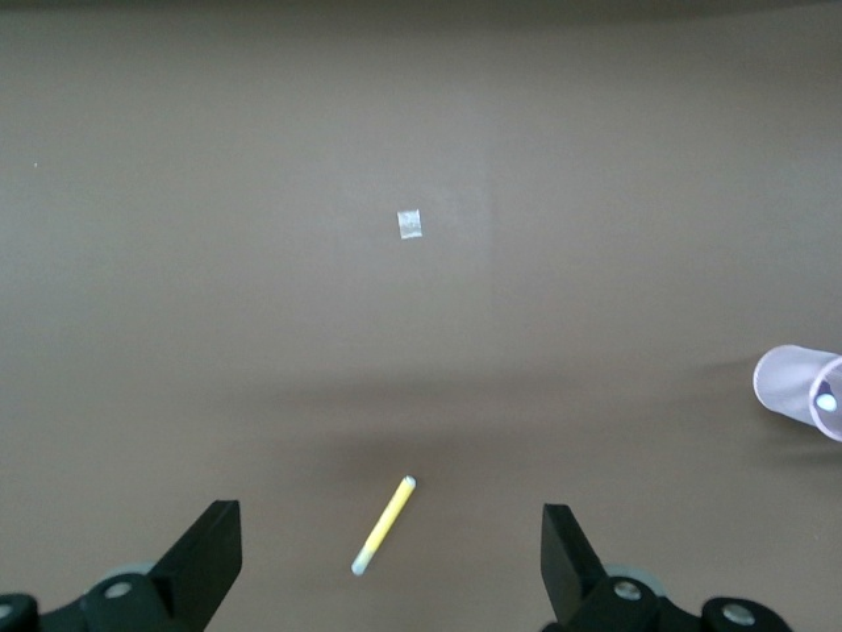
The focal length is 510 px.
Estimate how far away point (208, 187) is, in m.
0.569
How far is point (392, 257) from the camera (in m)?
0.579
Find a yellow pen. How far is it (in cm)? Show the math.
Location: (386, 526)
Edges: (354, 573), (412, 478)
Apparent size = sqrt((412 - 354)**2 + (573 - 478)**2) = 111 px
Actual size ~ 13.6 cm
Depth = focal length * actual size / apparent size = 510 * 13.6 / 111 = 62.5 cm
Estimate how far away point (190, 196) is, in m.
0.570
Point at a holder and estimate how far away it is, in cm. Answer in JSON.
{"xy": [795, 389], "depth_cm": 54.5}
